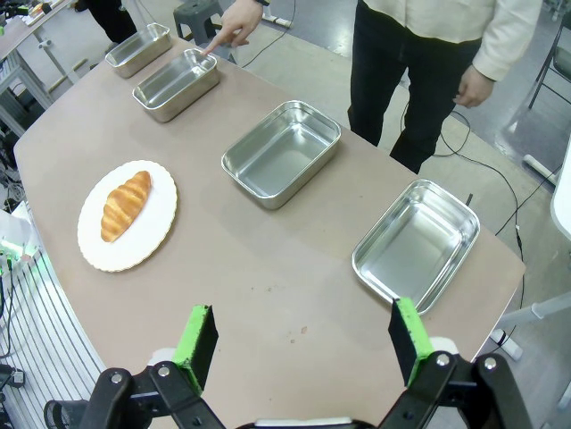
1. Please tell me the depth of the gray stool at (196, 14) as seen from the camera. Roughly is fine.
Approx. 1.73m
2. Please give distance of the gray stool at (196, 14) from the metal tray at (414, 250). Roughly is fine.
Approx. 2.03m
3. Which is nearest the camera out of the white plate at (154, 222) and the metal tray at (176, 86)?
The white plate
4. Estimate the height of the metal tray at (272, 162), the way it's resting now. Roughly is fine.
Approx. 0.05m
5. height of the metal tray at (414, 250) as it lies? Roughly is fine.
Approx. 0.05m
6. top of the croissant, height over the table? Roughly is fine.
Approx. 0.05m
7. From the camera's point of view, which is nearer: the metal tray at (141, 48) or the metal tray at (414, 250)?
The metal tray at (414, 250)
